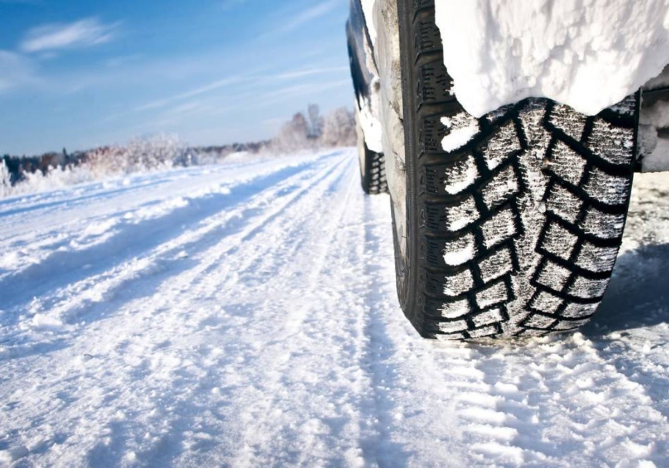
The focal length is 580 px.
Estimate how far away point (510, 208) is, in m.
1.450
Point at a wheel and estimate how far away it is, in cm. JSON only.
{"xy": [370, 165], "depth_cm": 358.1}
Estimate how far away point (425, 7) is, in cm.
143.2
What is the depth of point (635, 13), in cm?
135.3
